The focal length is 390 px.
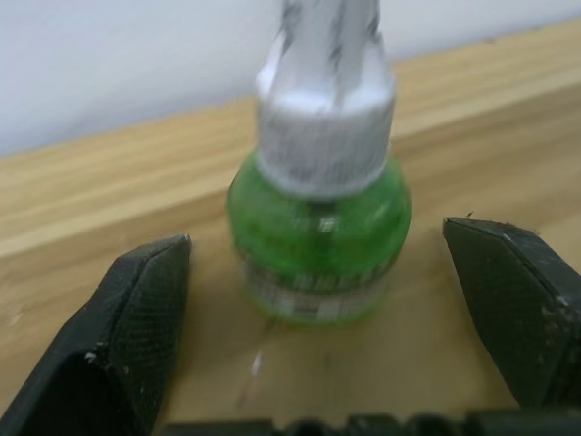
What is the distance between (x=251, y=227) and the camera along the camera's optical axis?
3.19 inches

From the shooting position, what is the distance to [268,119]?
0.06 metres

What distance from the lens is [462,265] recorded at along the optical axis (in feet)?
0.30

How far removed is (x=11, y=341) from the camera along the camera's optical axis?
0.10 m

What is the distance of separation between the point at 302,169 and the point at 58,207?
10.1cm

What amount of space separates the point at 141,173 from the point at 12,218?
4.4cm

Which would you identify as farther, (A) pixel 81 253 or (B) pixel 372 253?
(A) pixel 81 253

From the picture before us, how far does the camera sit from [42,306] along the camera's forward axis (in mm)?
102

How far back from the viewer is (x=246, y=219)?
0.267 feet

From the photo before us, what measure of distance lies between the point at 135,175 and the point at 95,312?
0.280 ft

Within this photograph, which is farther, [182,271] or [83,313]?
[182,271]

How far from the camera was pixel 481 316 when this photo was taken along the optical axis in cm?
8.4

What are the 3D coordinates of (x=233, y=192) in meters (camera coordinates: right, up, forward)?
(-0.013, 0.006, 0.086)

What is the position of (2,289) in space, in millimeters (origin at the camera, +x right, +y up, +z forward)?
(-80, -20, 106)

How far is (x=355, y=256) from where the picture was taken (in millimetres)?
79

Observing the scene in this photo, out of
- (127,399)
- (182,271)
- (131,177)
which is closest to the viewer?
(127,399)

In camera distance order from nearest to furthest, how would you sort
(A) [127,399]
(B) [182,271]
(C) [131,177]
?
(A) [127,399] → (B) [182,271] → (C) [131,177]

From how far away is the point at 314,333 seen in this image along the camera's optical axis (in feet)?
0.32

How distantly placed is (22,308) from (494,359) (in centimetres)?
11.6

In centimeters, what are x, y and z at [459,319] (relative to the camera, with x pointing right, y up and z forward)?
(4.1, -2.5, 9.4)

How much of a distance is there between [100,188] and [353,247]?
10.0cm

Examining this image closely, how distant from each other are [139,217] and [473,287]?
99 millimetres
